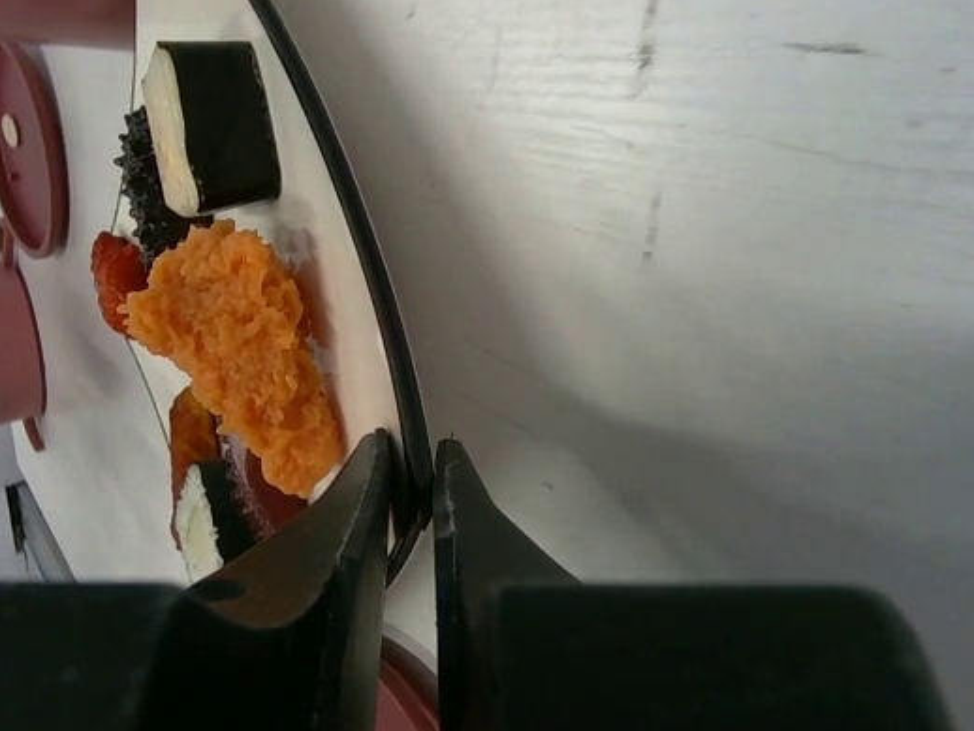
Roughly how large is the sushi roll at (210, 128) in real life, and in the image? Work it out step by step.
Physical size ≈ 3.9 cm
Edges: (194, 43), (226, 207)
Apparent size = sqrt((226 - 194)^2 + (207 - 43)^2) = 167 px
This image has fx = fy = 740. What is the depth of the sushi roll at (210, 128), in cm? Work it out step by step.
Depth = focal length * physical size / apparent size = 740 * 3.9 / 167 = 17.3 cm
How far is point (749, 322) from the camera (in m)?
0.121
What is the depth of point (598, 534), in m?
0.155
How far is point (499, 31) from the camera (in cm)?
15.2
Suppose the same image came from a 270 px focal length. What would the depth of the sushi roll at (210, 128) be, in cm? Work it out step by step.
Depth = focal length * physical size / apparent size = 270 * 3.9 / 167 = 6.3 cm
